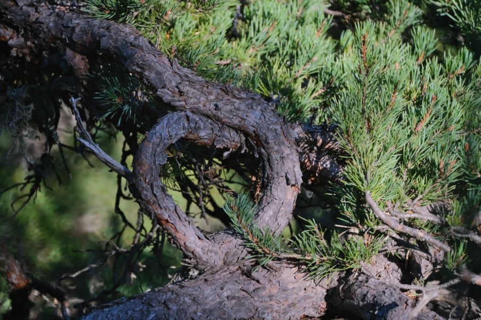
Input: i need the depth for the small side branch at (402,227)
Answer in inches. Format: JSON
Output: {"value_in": 42.7}
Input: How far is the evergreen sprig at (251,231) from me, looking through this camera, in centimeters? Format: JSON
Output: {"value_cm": 113.3}
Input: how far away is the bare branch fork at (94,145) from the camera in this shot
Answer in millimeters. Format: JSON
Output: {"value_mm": 1120}
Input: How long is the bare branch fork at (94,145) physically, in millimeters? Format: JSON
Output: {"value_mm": 166}
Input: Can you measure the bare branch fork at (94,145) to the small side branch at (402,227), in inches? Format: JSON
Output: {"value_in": 20.8}
